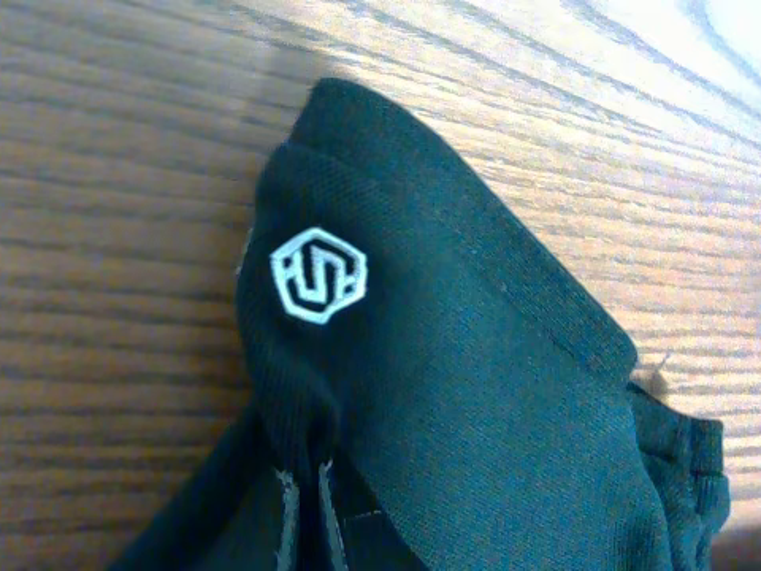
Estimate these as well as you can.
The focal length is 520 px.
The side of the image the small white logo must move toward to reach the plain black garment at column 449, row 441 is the right.
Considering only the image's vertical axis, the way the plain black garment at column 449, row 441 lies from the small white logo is down.
